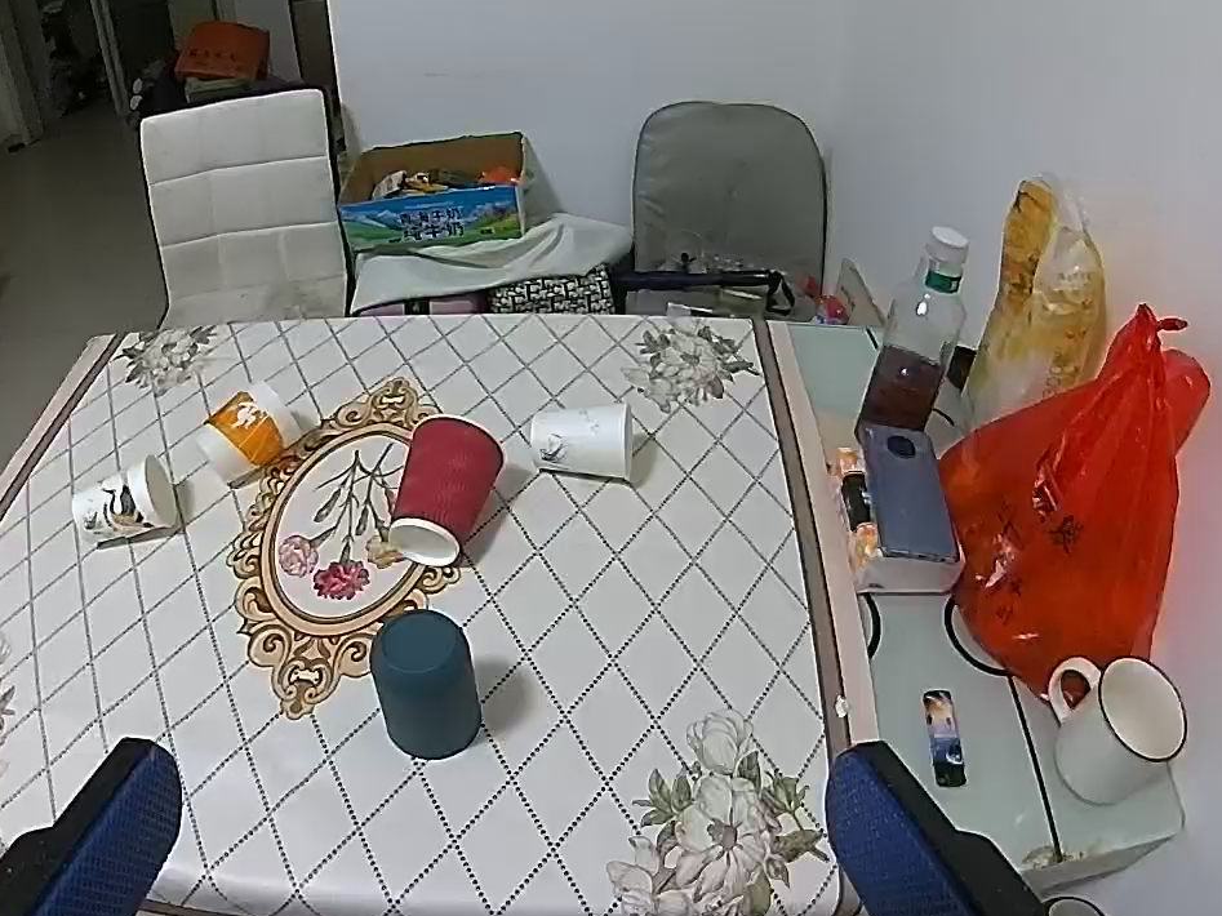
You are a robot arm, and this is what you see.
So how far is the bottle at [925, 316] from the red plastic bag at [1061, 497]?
Estimated: 237 mm.

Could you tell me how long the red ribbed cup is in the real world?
Estimated 130 mm.

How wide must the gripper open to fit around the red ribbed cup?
Approximately 75 mm.

